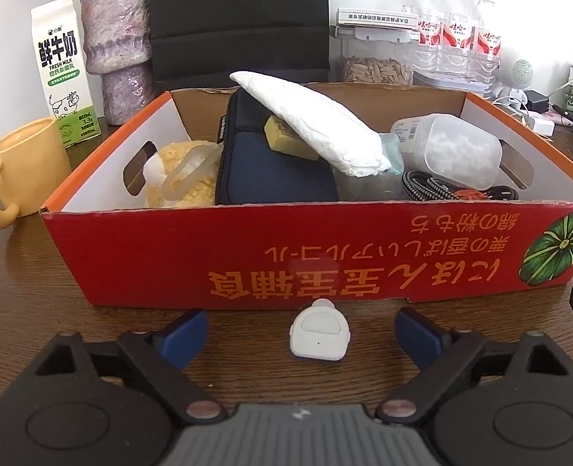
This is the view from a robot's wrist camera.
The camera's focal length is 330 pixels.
farther of the milk carton at x=64, y=72 and the small white plastic tag at x=320, y=335	The milk carton
farther of the smooth yellow mug at x=20, y=175 and the dark blue fabric pouch at x=273, y=172	The smooth yellow mug
farther of the surface at x=527, y=86 and the crumpled white paper wrap at x=318, y=125	The surface at x=527, y=86
farther of the surface at x=554, y=333 and the surface at x=537, y=18	The surface at x=537, y=18
farther of the surface at x=123, y=351 and the red cardboard box at x=326, y=262	The red cardboard box at x=326, y=262
further back: the surface at x=157, y=278 or the surface at x=246, y=137	The surface at x=246, y=137
